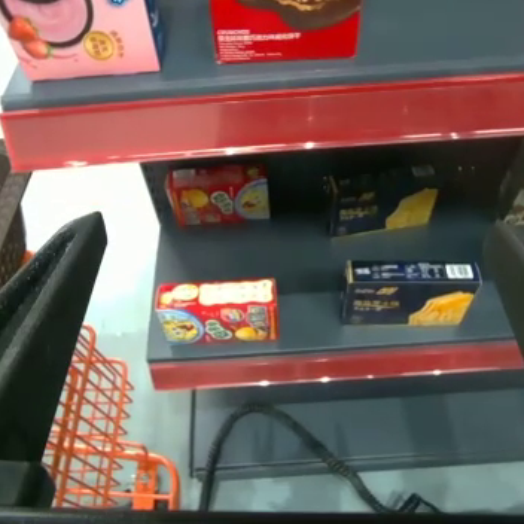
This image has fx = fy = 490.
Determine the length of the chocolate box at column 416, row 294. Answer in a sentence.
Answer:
From one end to the other, the chocolate box at column 416, row 294 is roughly 0.170 m.
